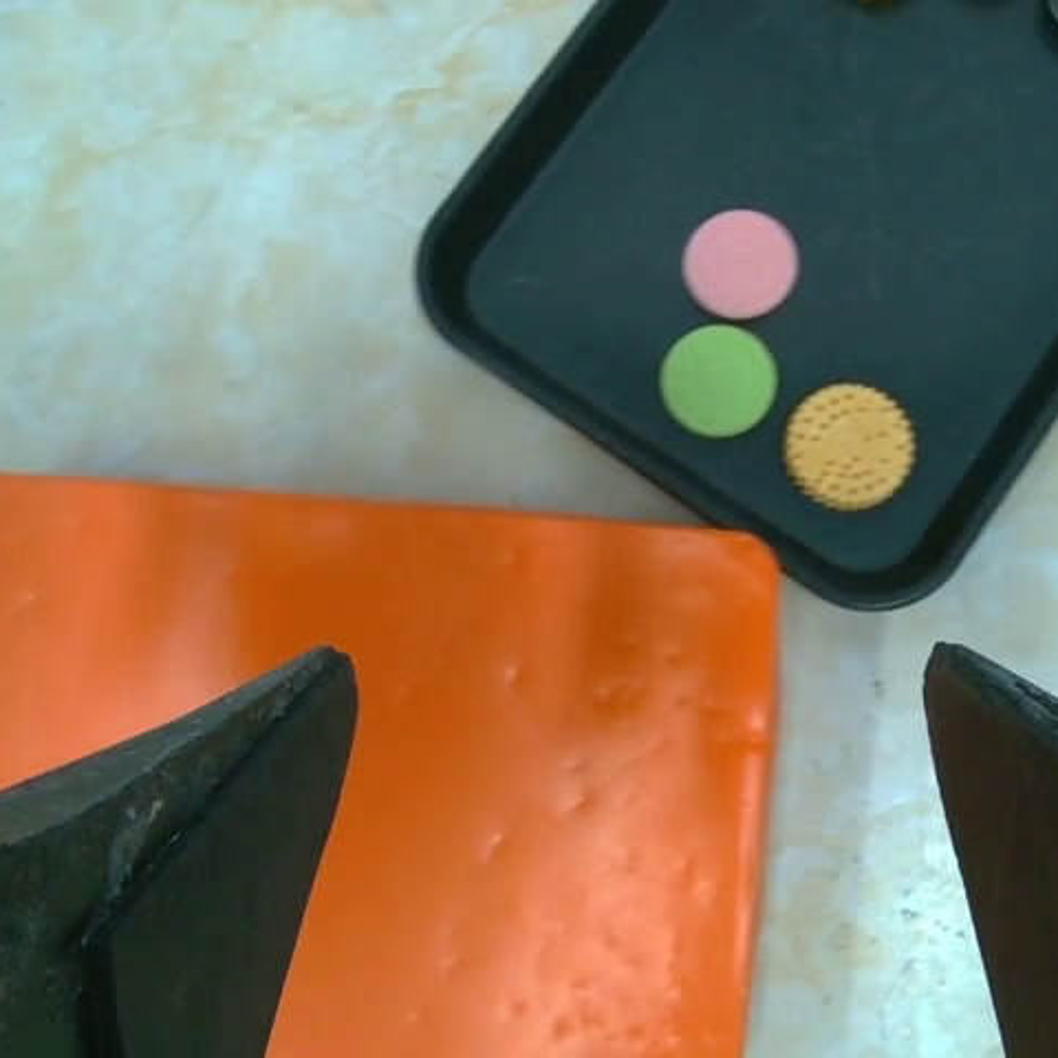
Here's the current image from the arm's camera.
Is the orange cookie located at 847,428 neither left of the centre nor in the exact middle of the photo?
Yes
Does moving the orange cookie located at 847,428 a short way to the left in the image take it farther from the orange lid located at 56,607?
No
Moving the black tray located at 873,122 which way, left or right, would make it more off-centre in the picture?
Right
